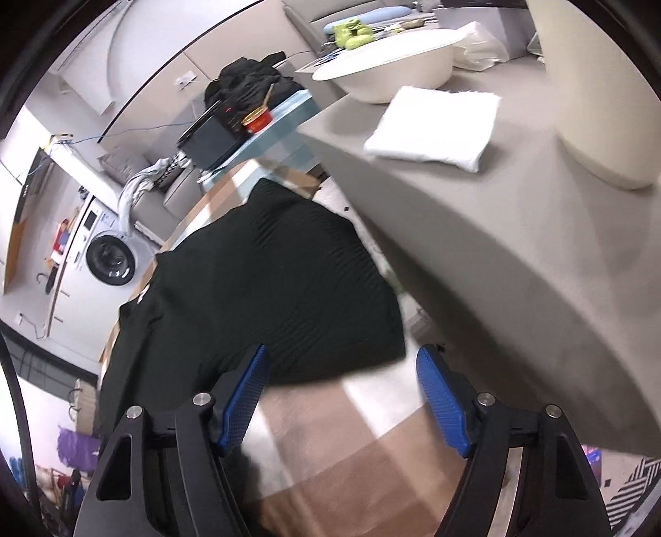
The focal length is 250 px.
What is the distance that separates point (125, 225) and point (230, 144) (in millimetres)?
1154

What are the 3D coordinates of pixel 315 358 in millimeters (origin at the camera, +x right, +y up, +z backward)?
(-18, -54, -177)

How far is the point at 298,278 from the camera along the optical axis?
0.225 meters

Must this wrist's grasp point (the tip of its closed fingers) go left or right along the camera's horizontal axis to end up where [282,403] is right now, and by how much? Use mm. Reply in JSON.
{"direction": "left", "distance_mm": 46}

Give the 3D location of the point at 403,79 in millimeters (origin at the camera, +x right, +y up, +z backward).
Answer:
(45, 147, -135)

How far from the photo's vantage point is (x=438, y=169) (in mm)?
129

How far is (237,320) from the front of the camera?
0.747 ft

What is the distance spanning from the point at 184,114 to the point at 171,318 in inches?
96.47

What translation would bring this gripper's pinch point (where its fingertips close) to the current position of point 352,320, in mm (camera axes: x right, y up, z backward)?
(8, 9, -53)

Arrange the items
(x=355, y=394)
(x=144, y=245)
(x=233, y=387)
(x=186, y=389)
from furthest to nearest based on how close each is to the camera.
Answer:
(x=144, y=245) > (x=186, y=389) > (x=355, y=394) > (x=233, y=387)

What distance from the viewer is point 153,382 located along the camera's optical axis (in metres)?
0.265

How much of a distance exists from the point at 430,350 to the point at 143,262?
2.517 metres

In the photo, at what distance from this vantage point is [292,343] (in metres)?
0.189

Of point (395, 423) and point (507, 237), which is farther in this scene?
point (395, 423)

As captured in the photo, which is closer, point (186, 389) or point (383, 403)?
point (383, 403)

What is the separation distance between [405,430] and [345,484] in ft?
0.185

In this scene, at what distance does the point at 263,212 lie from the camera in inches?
11.14

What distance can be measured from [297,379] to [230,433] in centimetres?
11.4

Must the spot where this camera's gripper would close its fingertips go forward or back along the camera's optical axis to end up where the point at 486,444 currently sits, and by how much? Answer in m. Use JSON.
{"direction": "back", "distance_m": 0.078}

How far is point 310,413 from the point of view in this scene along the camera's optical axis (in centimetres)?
16.4

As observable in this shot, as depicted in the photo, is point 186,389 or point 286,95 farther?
point 286,95

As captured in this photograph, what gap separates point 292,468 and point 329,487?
0.107 ft

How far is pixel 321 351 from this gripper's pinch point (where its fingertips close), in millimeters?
52

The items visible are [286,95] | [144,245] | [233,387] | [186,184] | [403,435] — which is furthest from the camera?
[144,245]

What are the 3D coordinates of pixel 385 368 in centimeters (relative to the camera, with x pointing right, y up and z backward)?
(2.9, -5.5, -15.6)

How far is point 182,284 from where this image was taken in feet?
1.026

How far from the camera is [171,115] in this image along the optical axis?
1.575 metres
